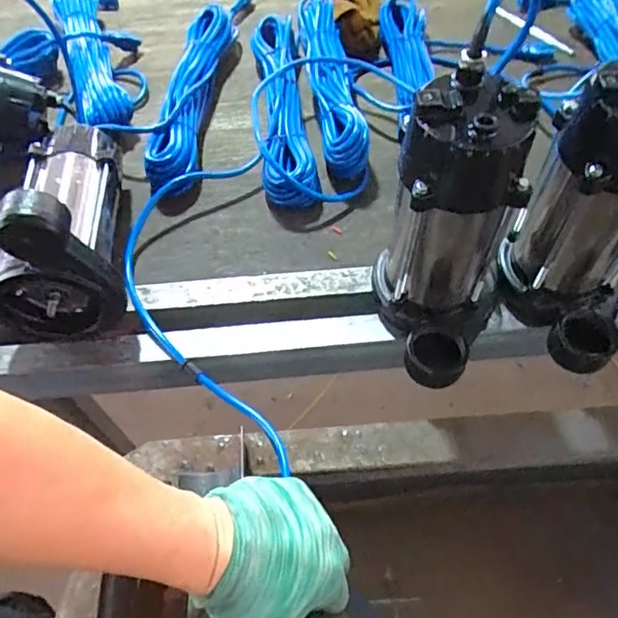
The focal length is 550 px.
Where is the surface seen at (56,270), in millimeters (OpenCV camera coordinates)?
(-225, -34, 491)

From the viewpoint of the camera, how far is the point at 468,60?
0.394 meters

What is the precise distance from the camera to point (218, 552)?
36.0 cm

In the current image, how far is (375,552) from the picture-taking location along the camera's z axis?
1.998 feet

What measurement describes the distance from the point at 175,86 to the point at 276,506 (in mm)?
567

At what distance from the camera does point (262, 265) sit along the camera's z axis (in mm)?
617

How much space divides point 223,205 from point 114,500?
0.443 metres

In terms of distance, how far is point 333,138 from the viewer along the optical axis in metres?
0.656

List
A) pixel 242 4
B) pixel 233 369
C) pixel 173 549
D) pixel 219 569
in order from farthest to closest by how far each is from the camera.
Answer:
pixel 242 4 > pixel 233 369 > pixel 219 569 > pixel 173 549

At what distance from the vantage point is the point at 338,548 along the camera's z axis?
15.22 inches

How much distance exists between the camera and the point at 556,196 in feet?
1.618

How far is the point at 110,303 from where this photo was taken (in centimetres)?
53.8

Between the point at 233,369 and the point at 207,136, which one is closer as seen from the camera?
the point at 233,369

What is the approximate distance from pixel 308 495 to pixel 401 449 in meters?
0.117

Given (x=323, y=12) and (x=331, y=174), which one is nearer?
(x=331, y=174)

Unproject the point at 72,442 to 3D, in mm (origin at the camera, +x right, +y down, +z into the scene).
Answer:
(-124, 70, 290)

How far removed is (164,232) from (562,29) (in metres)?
0.682

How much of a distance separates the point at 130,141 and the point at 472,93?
0.461 metres

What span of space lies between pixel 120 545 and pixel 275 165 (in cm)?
46.4

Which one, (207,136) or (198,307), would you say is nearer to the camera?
(198,307)

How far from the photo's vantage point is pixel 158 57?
0.877 meters

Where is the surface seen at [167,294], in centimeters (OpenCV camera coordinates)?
(-15.5, -1.6, 60.4)

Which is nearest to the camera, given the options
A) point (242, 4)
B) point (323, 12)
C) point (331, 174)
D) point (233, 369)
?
point (233, 369)
